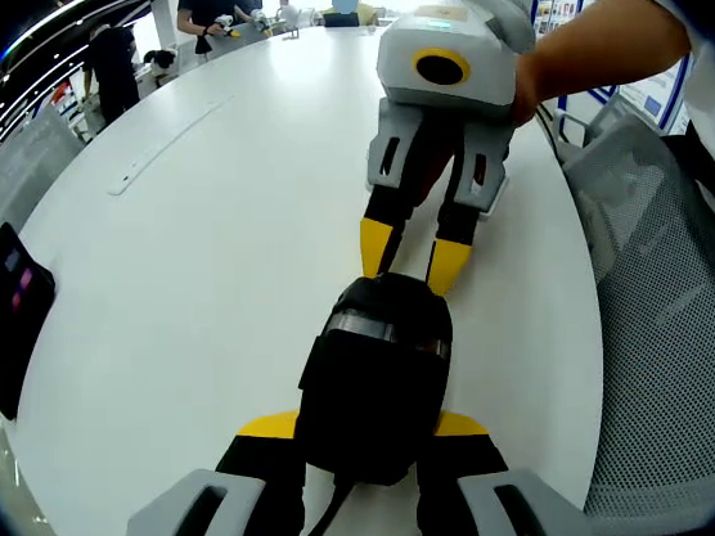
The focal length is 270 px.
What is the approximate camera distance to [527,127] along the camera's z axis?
355mm

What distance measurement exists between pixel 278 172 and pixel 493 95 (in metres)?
0.220

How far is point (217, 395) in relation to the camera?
0.146 metres

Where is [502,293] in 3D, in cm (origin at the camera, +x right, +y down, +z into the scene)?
(11.0, 1.8, 18.6)

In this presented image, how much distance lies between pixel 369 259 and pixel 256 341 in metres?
0.093

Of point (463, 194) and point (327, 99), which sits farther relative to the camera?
point (327, 99)

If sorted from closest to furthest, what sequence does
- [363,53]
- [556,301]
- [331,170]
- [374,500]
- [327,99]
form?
[374,500] → [556,301] → [331,170] → [327,99] → [363,53]

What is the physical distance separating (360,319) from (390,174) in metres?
0.116

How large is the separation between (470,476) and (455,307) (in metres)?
0.132

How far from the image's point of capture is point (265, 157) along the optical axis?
0.933 ft

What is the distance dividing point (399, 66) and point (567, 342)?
0.224 metres

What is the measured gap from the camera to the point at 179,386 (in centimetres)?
14.7

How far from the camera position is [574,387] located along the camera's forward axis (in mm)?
142

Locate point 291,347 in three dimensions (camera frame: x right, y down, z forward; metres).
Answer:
(-0.043, 0.051, 0.166)

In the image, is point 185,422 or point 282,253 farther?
point 282,253

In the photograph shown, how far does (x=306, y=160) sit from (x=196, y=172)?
5.66 inches

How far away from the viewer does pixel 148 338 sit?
16.5 centimetres

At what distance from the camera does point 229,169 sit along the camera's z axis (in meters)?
0.276

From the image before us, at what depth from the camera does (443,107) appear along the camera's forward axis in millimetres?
140

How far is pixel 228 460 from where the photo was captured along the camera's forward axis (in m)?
0.064

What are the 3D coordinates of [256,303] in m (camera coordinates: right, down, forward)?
(-0.072, 0.025, 0.183)

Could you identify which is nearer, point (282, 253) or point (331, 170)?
point (282, 253)

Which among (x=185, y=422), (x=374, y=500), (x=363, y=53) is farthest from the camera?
(x=363, y=53)
